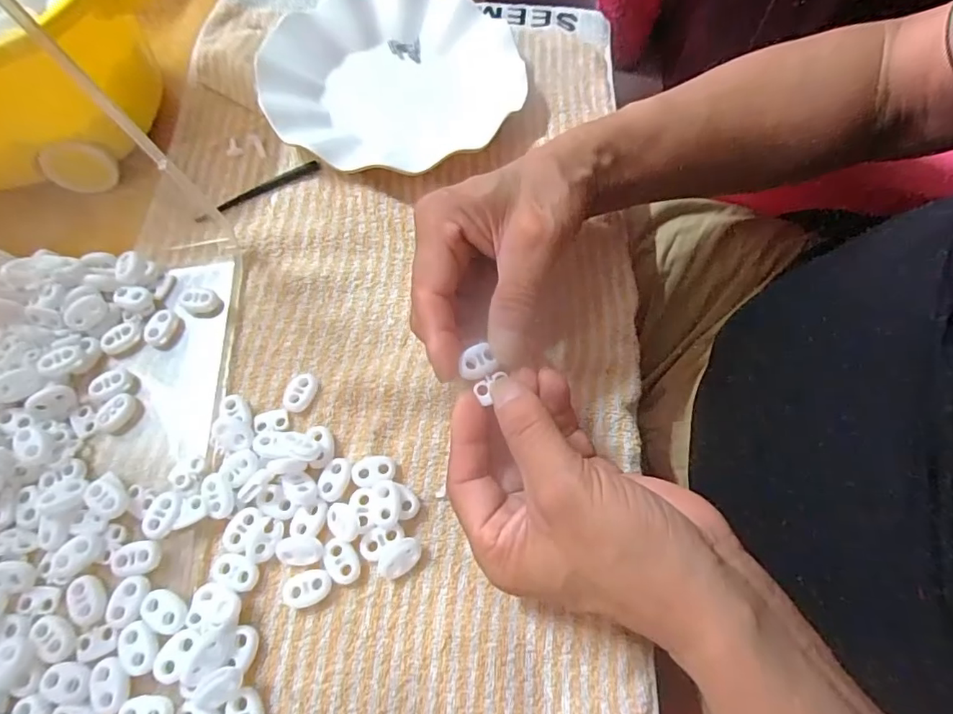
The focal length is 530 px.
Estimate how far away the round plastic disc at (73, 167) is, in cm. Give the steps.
Edge pixels: (37, 162), (119, 172)
True size ≈ 5.3 cm
Apparent size = √((119 - 37)² + (172 - 162)²) = 83 px
Depth = focal length × true size / apparent size = 530 × 5.3 / 83 = 33.8 cm
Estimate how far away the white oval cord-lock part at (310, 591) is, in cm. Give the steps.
Edge pixels: (282, 589), (331, 589)
True size ≈ 2.4 cm
Apparent size = 331 - 282 = 49 px
Depth = focal length × true size / apparent size = 530 × 2.4 / 49 = 26.0 cm
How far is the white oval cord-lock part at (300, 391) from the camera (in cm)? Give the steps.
Edge pixels: (300, 374), (300, 413)
True size ≈ 2.2 cm
Apparent size = 413 - 374 = 39 px
Depth = focal length × true size / apparent size = 530 × 2.2 / 39 = 29.9 cm
